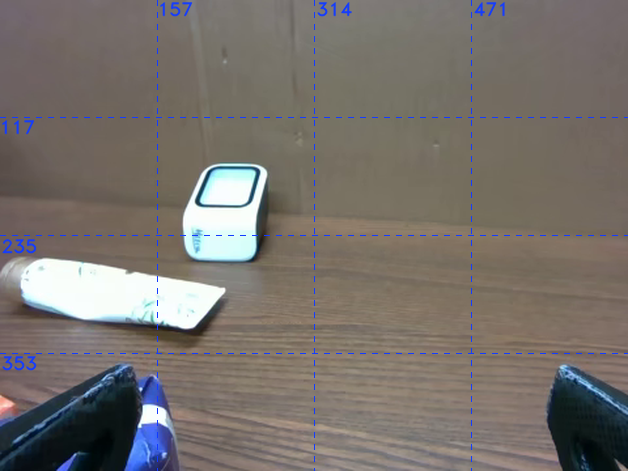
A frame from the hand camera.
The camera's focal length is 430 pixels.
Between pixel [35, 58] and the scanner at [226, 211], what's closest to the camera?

scanner at [226, 211]

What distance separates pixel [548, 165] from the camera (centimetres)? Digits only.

55.4

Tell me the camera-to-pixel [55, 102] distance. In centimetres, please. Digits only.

68.6

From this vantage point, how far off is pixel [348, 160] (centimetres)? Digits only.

61.5

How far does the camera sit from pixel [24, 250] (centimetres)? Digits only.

57.9

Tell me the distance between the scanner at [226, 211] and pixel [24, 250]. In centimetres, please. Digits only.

28.7

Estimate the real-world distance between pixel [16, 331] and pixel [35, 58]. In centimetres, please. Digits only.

45.3

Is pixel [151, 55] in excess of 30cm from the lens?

yes

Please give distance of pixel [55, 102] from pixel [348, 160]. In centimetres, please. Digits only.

47.0

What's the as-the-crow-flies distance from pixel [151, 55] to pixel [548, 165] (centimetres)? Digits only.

57.8

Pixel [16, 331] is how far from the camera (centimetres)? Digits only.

42.2

